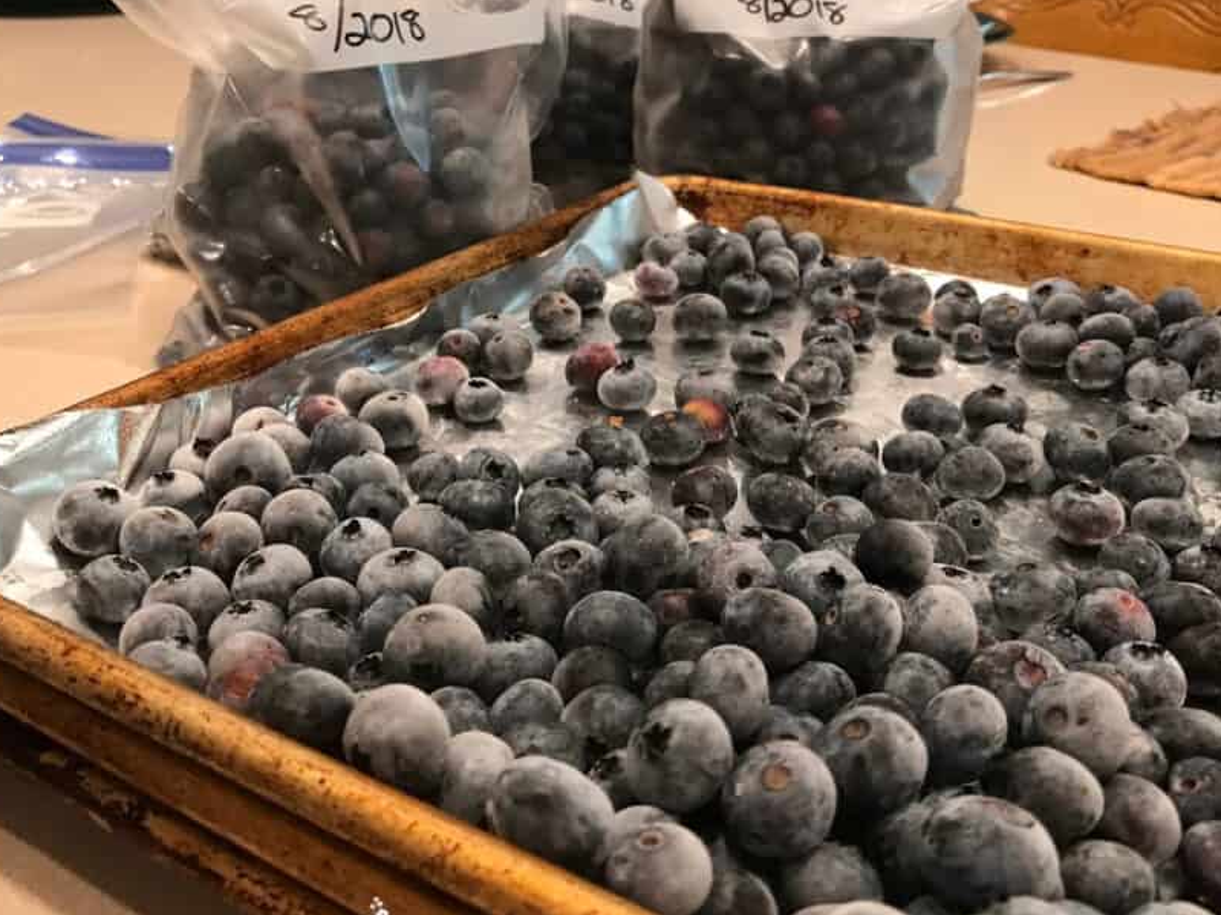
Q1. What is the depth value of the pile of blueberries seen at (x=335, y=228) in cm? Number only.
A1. 65.7

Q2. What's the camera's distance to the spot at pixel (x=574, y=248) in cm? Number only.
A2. 69.1

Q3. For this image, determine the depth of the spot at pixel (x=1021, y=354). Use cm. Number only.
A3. 64.4

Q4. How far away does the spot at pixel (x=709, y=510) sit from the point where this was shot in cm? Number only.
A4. 55.0

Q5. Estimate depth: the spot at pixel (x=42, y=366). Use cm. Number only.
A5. 64.8

